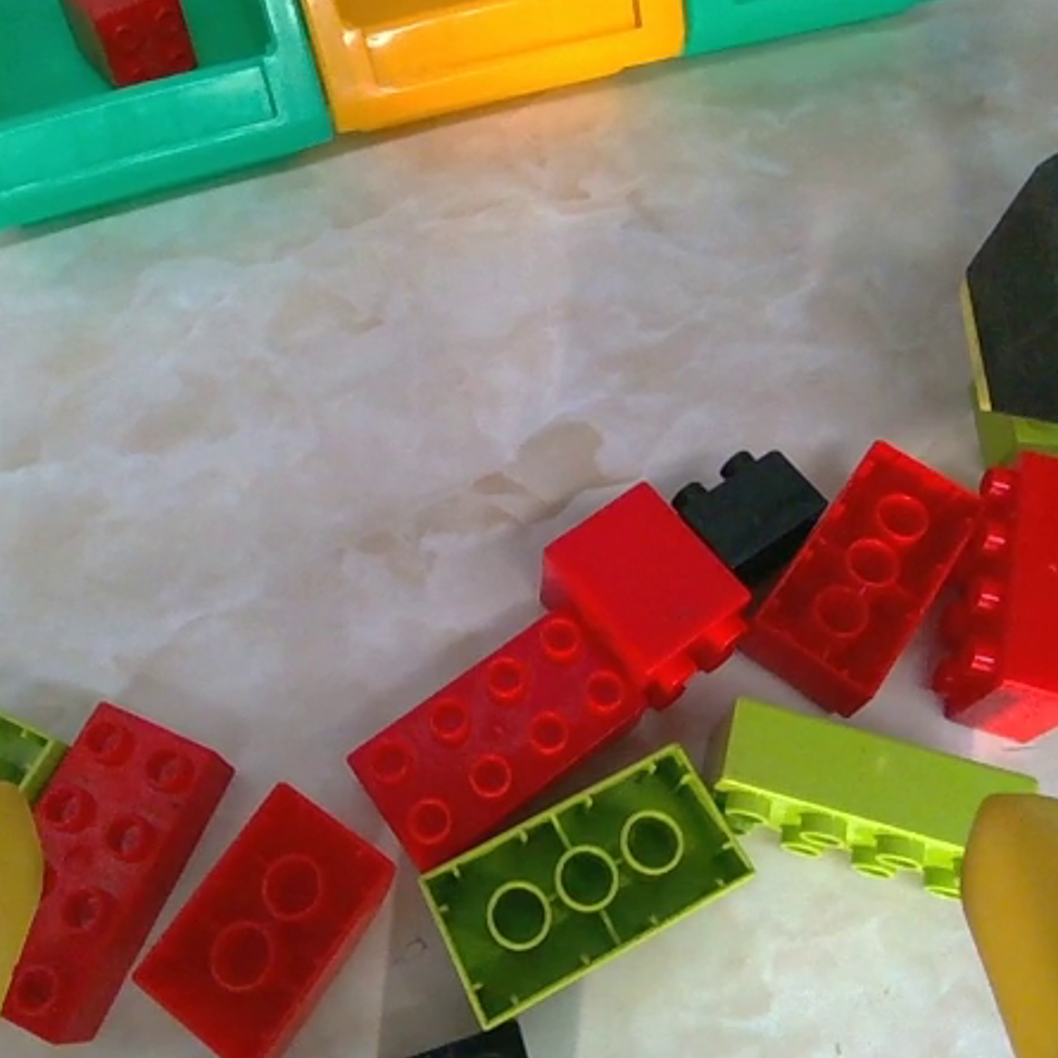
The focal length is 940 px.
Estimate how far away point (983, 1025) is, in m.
0.199
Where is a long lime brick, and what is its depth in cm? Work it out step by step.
Position in the image: (597, 871)
Edge pixels: (450, 955), (720, 813)
Apparent size = sqrt((720 - 450)^2 + (955 - 813)^2) = 305 px
Real size: about 6.4 cm
Depth = focal length * real size / apparent size = 940 * 6.4 / 305 = 19.7 cm
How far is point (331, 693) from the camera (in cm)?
23.8
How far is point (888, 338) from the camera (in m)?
0.287
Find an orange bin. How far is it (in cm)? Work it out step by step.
Position in the image: (436, 15)
Edge pixels: (307, 24), (683, 24)
Apparent size = 683 - 307 = 376 px
Real size: about 12.3 cm
Depth = focal length * real size / apparent size = 940 * 12.3 / 376 = 30.8 cm
